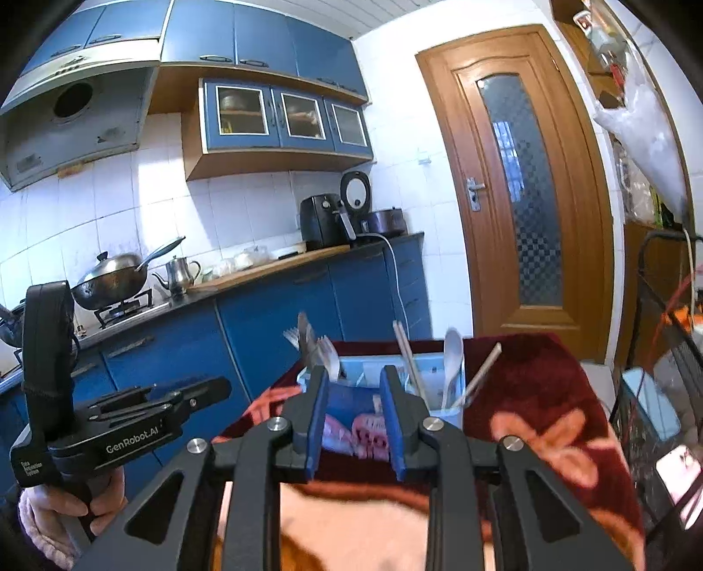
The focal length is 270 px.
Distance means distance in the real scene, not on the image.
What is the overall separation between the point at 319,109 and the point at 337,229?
28.55 inches

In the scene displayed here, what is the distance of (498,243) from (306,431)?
4.791 feet

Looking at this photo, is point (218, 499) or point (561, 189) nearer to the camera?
point (218, 499)

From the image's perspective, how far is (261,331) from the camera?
83.0cm

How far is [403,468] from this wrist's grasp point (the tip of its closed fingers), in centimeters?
6.1

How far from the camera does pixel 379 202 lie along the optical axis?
166.8 cm

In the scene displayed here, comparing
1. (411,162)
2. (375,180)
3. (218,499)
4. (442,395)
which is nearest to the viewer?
(218,499)

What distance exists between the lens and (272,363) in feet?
2.824

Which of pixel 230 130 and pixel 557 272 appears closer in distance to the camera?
pixel 230 130

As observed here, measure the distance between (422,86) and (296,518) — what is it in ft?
6.083

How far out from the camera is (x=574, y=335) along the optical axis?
1.086 m

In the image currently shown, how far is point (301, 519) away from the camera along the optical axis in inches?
8.44

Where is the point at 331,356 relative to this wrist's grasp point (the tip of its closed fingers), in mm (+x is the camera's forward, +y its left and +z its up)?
(217, 28, -31)

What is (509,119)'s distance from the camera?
3.136 ft

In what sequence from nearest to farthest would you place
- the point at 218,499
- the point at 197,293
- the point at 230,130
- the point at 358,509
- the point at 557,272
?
the point at 218,499 < the point at 358,509 < the point at 197,293 < the point at 230,130 < the point at 557,272

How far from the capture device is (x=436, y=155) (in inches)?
51.56

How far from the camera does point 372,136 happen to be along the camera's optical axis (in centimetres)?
150.9

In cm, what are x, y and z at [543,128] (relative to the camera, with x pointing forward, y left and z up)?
(85.8, -94.7, 87.6)

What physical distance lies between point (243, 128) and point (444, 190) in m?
1.099

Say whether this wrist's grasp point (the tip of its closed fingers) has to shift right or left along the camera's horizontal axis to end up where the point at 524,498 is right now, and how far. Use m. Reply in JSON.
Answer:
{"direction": "right", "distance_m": 0.045}

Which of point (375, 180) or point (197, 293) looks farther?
point (375, 180)

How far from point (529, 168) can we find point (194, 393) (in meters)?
1.502

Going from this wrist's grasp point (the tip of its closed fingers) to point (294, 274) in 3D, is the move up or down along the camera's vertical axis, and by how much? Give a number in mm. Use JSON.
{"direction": "up", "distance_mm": 141}

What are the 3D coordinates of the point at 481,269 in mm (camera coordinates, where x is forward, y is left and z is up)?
(1364, -713, 194)

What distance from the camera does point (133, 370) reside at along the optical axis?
52.3 centimetres

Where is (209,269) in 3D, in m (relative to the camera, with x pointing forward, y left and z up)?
(1.056, 0.623, 0.155)

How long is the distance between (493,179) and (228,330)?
54.11 inches
